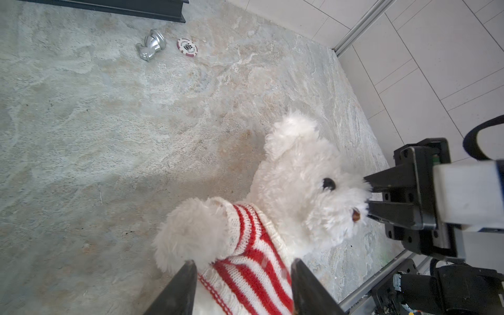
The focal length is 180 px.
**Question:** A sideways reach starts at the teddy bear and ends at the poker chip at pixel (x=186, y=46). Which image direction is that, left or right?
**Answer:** Left

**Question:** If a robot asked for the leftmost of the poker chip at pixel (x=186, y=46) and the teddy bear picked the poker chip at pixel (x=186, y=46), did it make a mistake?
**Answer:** No

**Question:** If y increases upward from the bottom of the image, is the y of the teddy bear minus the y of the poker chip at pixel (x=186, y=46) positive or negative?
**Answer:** Negative

